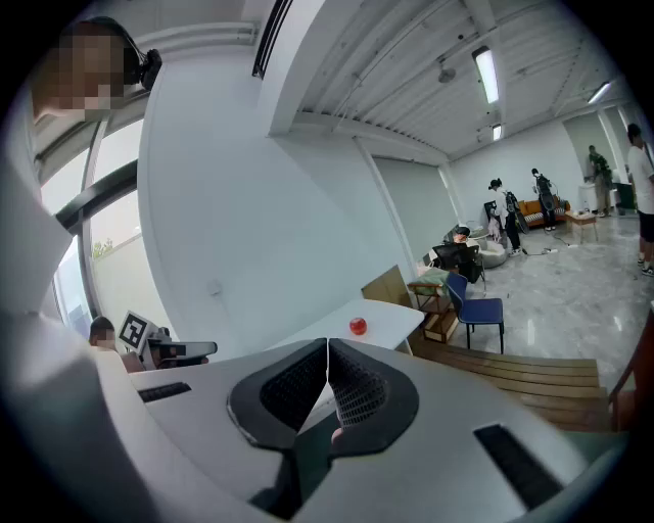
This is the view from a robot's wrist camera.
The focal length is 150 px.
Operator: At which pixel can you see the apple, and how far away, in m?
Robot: (358,325), 0.65 m
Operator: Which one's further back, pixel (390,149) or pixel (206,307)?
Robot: Pixel (390,149).
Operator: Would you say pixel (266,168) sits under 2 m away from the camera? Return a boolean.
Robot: True
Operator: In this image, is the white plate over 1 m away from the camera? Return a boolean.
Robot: I can't spot any white plate.
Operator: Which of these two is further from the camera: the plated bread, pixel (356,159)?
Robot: I don't see any plated bread in this image.
